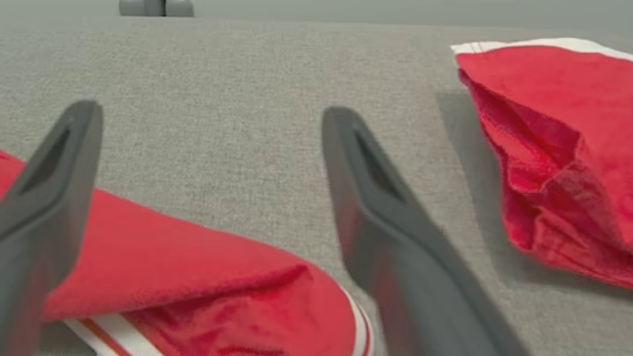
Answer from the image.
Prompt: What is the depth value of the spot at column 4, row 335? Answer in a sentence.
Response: The spot at column 4, row 335 sits 62 millimeters from the camera.

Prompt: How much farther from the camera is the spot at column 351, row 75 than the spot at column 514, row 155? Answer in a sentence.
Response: Along the depth axis, the spot at column 351, row 75 lies beyond the spot at column 514, row 155 by 132 millimeters.

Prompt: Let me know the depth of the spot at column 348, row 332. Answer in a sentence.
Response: The camera's distance to the spot at column 348, row 332 comes out to 204 millimeters.

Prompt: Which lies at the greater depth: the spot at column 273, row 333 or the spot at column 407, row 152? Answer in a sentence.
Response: Comparing how far the spot at column 273, row 333 and the spot at column 407, row 152 are from the camera, the farther is the spot at column 407, row 152.

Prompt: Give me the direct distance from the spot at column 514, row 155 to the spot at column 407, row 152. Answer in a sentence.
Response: The direct distance between the spot at column 514, row 155 and the spot at column 407, row 152 works out to 79 millimeters.

